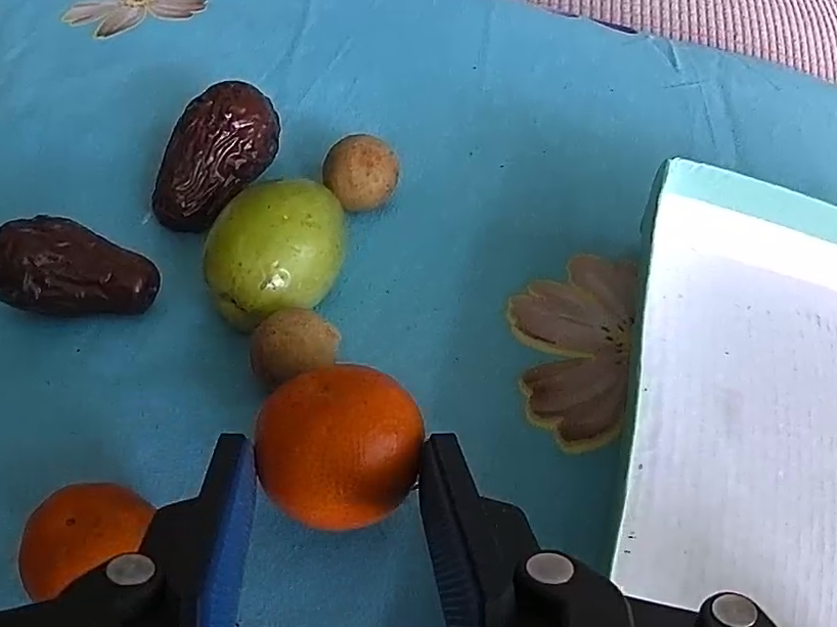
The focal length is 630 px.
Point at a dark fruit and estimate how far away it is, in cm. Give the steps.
Location: (222, 143)
Edge pixels: (153, 211), (266, 97)
Size in pixels = sqrt((266 - 153)**2 + (211 - 97)**2) = 161 px
Real size ~ 5.5 cm
Distance from the camera = focal length * real size / size in pixels = 630 * 5.5 / 161 = 21.5 cm
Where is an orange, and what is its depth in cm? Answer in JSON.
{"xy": [336, 435], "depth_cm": 11.6}
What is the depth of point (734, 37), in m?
0.310
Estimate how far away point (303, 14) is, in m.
0.297
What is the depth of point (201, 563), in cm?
8.0
